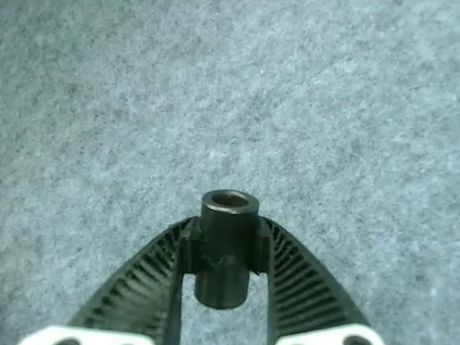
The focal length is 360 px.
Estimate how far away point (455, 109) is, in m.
0.144
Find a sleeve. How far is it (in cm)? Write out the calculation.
Position in the image: (222, 269)
Opposite edges: (227, 190), (227, 308)
Size in the image = 308 − 190 = 118 px
True size ≈ 3.8 cm
Distance from the camera = focal length × true size ÷ size in the image = 360 × 3.8 ÷ 118 = 11.6 cm
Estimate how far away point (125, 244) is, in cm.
18.1
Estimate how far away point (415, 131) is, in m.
0.147
